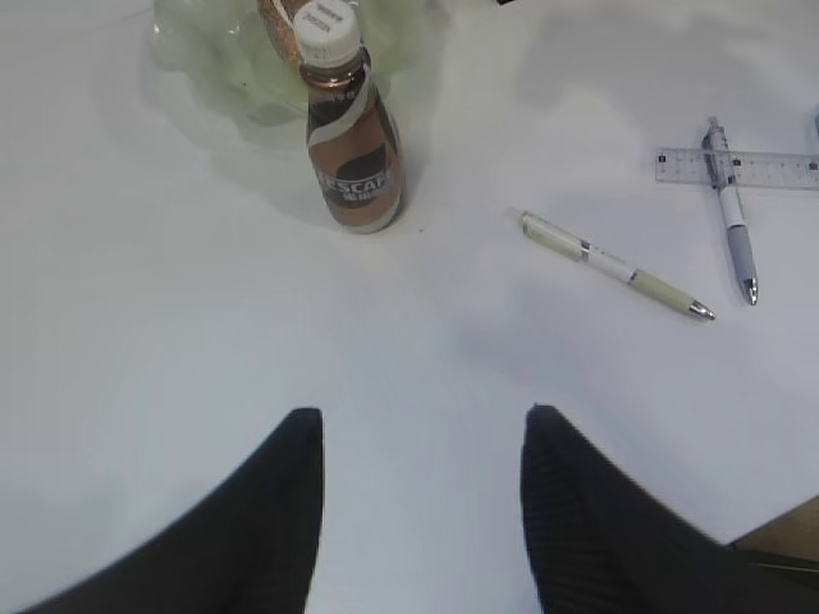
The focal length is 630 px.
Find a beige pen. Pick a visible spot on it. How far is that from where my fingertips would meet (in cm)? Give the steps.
Where the fingertips would meet: at (422, 452), depth ≈ 12.0 cm
Beige pen: at (553, 237), depth ≈ 42.4 cm
Forward = object depth - fingertip depth = 42.4 - 12.0 = 30.4 cm
Right of the fingertips ≈ 9.4 cm
Down from the fingertips ≈ -6.5 cm
Distance = sqrt(forward^2 + right^2 + down^2) = sqrt(30.4^2 + 9.4^2 + (-6.5)^2) = 32.5 cm
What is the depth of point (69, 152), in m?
0.498
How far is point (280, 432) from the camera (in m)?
0.105
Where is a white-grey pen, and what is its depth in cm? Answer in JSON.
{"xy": [721, 166], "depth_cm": 43.7}
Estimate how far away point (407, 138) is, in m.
0.480
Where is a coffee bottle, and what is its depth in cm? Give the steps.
Location: (353, 146)
Opposite edges: (308, 128), (383, 102)
Size in pixels = sqrt((383 - 308)^2 + (128 - 102)^2) = 79 px
Actual size ≈ 4.5 cm
Distance from the camera = focal length * actual size / size in pixels = 630 * 4.5 / 79 = 35.9 cm
